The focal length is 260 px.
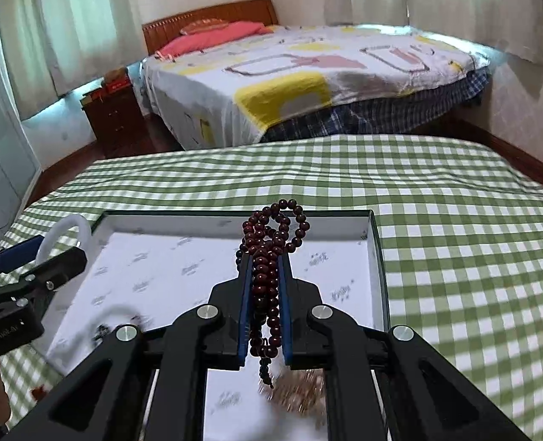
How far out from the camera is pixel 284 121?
0.52m

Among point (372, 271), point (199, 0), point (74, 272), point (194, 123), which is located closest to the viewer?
point (74, 272)

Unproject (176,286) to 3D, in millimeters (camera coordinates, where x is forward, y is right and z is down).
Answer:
(246, -95, 68)

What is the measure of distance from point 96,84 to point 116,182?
2131 mm

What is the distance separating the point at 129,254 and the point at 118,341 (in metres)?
0.26

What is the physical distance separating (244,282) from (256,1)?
116.38 inches

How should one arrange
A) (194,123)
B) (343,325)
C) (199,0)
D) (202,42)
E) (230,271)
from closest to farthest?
(343,325)
(230,271)
(194,123)
(202,42)
(199,0)

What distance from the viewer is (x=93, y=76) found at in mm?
1628

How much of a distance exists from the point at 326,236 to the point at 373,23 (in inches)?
70.38

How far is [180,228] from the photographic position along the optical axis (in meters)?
0.29

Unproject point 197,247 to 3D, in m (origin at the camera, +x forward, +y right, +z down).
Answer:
(0.280, -0.082, 0.031)

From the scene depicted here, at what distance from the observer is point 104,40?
149.8 cm

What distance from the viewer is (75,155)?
6.351 feet

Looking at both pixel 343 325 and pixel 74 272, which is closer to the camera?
pixel 343 325

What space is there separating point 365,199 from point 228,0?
2748 millimetres

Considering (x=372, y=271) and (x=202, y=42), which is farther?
(x=202, y=42)

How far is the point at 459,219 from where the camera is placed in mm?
244

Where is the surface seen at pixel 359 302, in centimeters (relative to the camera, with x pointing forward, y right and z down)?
(20.6, 7.5, 7.1)

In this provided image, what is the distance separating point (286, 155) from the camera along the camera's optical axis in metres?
0.42

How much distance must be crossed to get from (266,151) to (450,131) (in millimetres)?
1438

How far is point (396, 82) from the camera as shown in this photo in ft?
2.04

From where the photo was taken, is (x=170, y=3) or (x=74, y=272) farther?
(x=170, y=3)

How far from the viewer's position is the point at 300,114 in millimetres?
531
